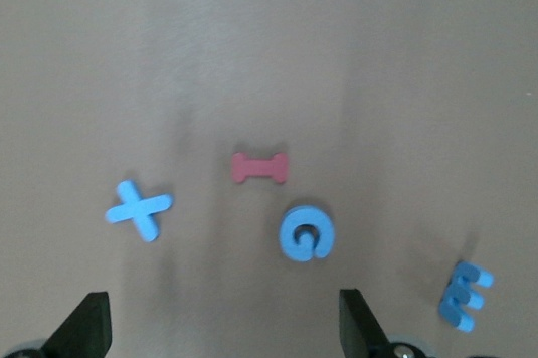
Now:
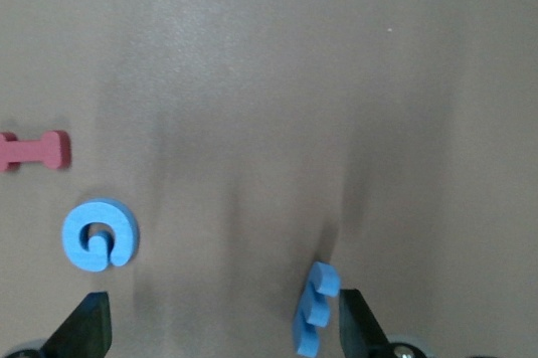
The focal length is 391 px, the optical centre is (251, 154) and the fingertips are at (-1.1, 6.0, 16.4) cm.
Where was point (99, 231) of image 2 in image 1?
[308, 231]
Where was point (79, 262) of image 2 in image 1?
[291, 254]
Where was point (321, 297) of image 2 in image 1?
[475, 287]
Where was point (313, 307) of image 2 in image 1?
[472, 295]
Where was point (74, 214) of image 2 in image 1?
[291, 217]
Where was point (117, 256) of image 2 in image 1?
[320, 251]
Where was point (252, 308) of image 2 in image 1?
[411, 295]
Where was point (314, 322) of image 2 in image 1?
[473, 305]
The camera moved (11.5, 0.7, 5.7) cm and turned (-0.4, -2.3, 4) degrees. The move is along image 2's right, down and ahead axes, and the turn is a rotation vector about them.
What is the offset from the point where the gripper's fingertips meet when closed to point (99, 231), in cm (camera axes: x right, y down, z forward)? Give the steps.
Same point in image 1: (308, 231)
Lens distortion: small
Without the rotation = (308, 231) rotated by (0.4, 2.3, -4) degrees = (329, 224)
Parallax in x = 329 − 99 = 230 px
Pixels from centre = 329 − 251 = 78 px
Depth = (focal length × move right − pixels from centre × move ahead) ÷ parallax = (391 × 11.5 − 78 × 5.7) ÷ 230 = (4496.5 − 444.6) ÷ 230 = 4051.9 ÷ 230 = 17.6 cm
Right of the camera = (x − centre x) × depth ÷ focal length = (99 − 251) × 17.6 ÷ 391 = -6.8 cm
Down from the camera = (y − centre y) × depth ÷ focal length = (231 − 154) × 17.6 ÷ 391 = 3.5 cm
Offset = (right, down, depth) − fingertips = (-6.8, 3.5, 17.6) − (-1.1, 6.0, 16.4) = (-5.7, -2.5, 1.2) cm
Between the fingers? no
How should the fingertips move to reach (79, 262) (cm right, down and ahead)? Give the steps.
Same point in image 1: (291, 254)
Lens distortion: small
Without the rotation = (291, 254) rotated by (0.4, 2.3, -4) degrees = (314, 248)
Parallax in x = 314 − 79 = 235 px
Pixels from centre = 314 − 251 = 63 px
Depth = (focal length × move right − pixels from centre × move ahead) ÷ parallax = (391 × 11.5 − 63 × 5.7) ÷ 235 = (4496.5 − 359.1) ÷ 235 = 4137.4 ÷ 235 = 17.6 cm
Right of the camera = (x − centre x) × depth ÷ focal length = (79 − 251) × 17.6 ÷ 391 = -7.7 cm
Down from the camera = (y − centre y) × depth ÷ focal length = (262 − 154) × 17.6 ÷ 391 = 4.9 cm
Offset = (right, down, depth) − fingertips = (-7.7, 4.9, 17.6) − (-1.1, 6.0, 16.4) = (-6.6, -1.1, 1.2) cm
Between the fingers? no
